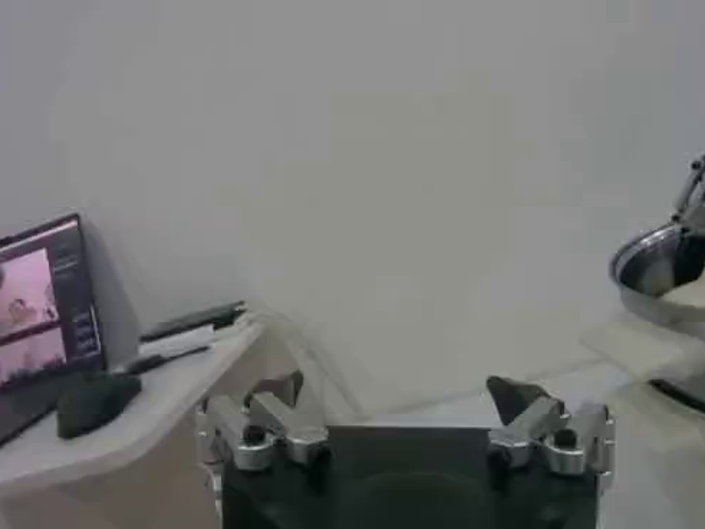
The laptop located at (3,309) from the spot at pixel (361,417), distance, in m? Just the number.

0.616

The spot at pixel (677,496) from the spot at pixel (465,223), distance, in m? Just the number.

0.402

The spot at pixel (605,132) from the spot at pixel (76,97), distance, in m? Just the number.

0.787

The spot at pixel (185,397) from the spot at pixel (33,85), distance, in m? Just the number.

0.596

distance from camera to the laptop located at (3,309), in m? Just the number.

0.801

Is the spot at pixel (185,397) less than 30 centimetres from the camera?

no

